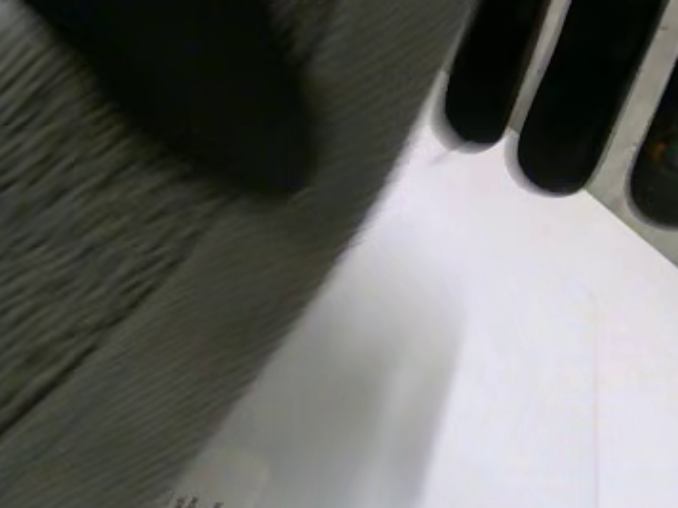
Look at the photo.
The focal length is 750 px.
How far is the spot at 583,489 from where the picture was taken, in metres? Leave out the unit.

0.264

how far the spot at 578,438 from the spot at 419,408
[metres] Leave out the unit.

0.081

Depth of the spot at 578,438 from the viewer, in metres? Leave out the unit.

0.287

Can you tell if the spot at 406,389 is more than 0.2 meters away from the camera?

yep

How far does the spot at 591,214 sit from the spot at 406,389, in metres? Leave out the unit.

0.317

Under 0.5 meters from the camera, the spot at 419,408?

yep

